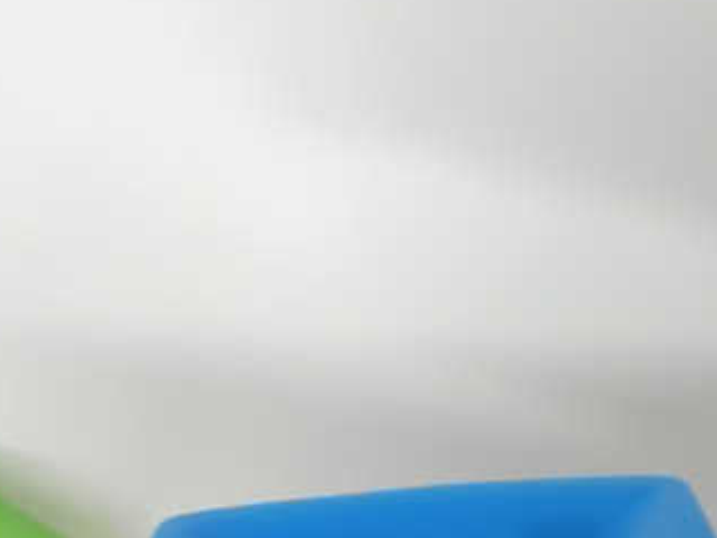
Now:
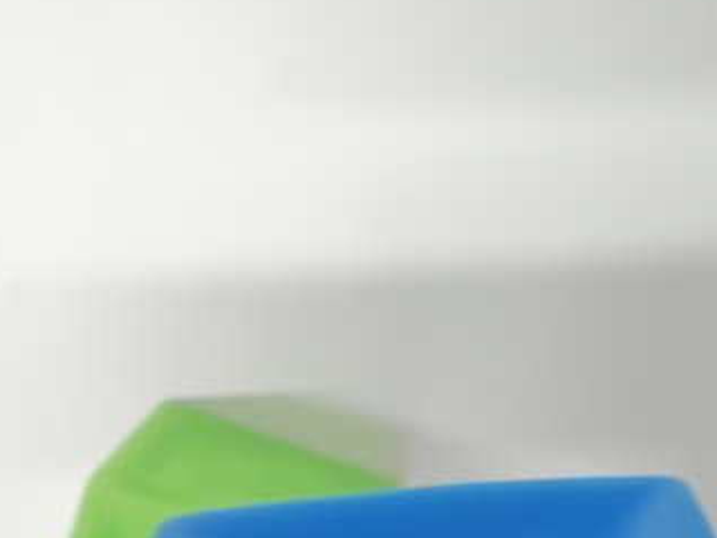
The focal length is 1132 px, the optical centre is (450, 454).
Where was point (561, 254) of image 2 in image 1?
[359, 399]
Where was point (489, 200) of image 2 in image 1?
[298, 323]
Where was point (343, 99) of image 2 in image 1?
[168, 174]
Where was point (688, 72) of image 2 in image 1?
[535, 258]
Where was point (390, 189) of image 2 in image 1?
[196, 281]
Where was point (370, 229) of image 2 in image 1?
[164, 315]
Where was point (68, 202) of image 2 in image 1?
out of view
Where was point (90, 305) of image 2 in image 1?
out of view
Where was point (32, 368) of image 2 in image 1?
out of view
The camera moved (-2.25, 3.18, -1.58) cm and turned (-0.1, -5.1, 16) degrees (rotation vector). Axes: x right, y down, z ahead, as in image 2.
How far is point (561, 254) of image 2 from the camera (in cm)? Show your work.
In image 1: (359, 399)
Lens distortion: small
Without the rotation = (359, 399) rotated by (0.1, 5.1, -16) degrees = (447, 410)
Disparity in y = 410 - 254 = 156 px
Pixels from centre = 410 - 454 = -44 px
Depth = (focal length × move down - pixels from centre × move ahead) / disparity = (1132 × 3.18 - (-44) × (-1.58)) / 156 = (3599.76 - 69.52) / 156 = 3530.24 / 156 = 22.6 cm
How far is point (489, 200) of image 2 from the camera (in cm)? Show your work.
In image 1: (298, 323)
Lens distortion: small
Without the rotation = (298, 323) rotated by (0.1, 5.1, -16) degrees = (368, 355)
Disparity in y = 355 - 200 = 155 px
Pixels from centre = 355 - 454 = -99 px
Depth = (focal length × move down - pixels from centre × move ahead) / disparity = (1132 × 3.18 - (-99) × (-1.58)) / 155 = (3599.76 - 156.42) / 155 = 3443.34 / 155 = 22.2 cm
